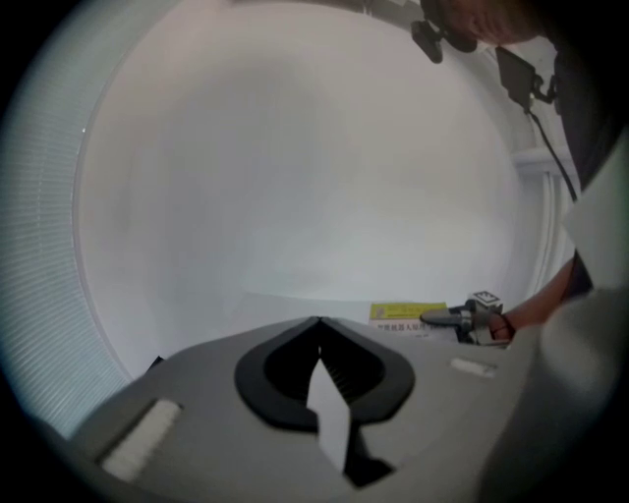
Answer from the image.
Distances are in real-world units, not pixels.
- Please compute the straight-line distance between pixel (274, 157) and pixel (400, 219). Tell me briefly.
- The straight-line distance between pixel (274, 157) and pixel (400, 219) is 20.7 inches.
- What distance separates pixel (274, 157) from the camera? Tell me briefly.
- The distance between the lens and pixel (274, 157) is 17.8 inches.
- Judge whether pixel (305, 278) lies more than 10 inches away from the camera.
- yep
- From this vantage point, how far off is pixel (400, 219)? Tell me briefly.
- The distance between the lens and pixel (400, 219) is 21.4 inches.
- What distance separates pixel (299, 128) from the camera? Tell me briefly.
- Pixel (299, 128) lies at roughly 17.1 inches from the camera.
